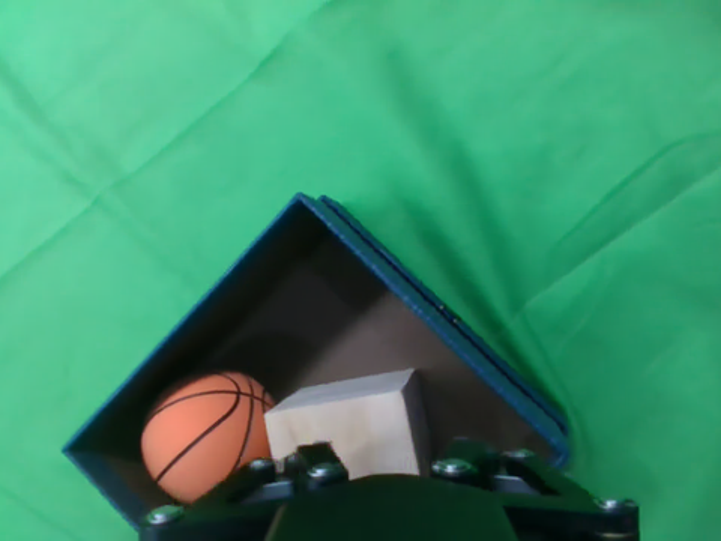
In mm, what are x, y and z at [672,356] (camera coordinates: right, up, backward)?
(148, -41, -315)

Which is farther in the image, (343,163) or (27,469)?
(27,469)

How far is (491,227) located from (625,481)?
136 millimetres

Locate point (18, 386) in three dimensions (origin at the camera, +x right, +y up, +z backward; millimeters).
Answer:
(-177, -61, -367)

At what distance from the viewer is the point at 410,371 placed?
32.0 cm

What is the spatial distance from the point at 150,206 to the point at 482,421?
19.9 cm

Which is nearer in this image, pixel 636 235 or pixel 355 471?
pixel 355 471

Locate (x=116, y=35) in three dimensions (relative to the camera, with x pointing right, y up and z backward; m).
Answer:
(-0.125, 0.121, -0.358)

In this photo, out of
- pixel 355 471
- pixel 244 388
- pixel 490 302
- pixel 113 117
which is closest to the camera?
pixel 355 471

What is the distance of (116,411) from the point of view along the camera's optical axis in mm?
294

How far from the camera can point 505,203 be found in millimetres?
328

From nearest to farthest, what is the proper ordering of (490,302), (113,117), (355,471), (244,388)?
(355,471), (244,388), (490,302), (113,117)

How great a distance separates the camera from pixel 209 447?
28.5 cm

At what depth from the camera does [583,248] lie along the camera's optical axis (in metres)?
0.32

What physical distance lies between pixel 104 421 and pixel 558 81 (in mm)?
257

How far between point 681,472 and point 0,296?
35.3 centimetres

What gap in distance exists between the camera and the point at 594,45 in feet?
1.05

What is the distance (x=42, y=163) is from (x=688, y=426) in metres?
0.35

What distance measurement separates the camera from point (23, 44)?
0.37 m

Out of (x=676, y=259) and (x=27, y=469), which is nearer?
(x=676, y=259)

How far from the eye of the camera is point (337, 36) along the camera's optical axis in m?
0.34

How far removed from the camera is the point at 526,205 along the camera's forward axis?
32.6 cm
